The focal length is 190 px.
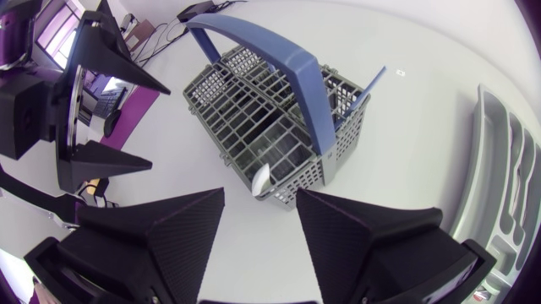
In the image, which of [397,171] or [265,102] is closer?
[265,102]

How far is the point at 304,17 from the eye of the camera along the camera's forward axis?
0.478 m

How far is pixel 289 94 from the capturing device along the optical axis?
201mm

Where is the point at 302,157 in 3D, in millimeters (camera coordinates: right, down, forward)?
(35, 13, 168)

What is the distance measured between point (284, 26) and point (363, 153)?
1.395 feet

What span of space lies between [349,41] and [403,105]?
20.6 centimetres

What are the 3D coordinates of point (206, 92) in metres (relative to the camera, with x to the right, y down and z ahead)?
(-0.078, -0.069, 0.253)

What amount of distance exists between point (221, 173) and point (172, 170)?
0.127 meters

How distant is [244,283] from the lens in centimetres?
22.5

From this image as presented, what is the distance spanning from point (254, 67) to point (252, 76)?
1.8 cm

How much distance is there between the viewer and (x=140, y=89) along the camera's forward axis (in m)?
0.631

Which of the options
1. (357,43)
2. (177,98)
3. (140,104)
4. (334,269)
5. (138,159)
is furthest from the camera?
(140,104)

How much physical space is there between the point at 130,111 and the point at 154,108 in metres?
0.170

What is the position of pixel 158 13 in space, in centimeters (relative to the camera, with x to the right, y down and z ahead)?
(-94.0, -116.1, 125.8)

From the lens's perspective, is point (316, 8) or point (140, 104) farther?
point (140, 104)

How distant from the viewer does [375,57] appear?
327mm

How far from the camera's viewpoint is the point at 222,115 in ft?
0.708

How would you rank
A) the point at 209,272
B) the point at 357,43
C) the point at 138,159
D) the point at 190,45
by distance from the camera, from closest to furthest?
the point at 138,159 < the point at 209,272 < the point at 357,43 < the point at 190,45

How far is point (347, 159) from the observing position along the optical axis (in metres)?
0.260

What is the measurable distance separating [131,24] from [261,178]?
1405 millimetres

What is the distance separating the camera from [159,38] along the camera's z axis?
92.1 centimetres

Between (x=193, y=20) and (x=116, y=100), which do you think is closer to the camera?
(x=193, y=20)

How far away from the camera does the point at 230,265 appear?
0.804 feet
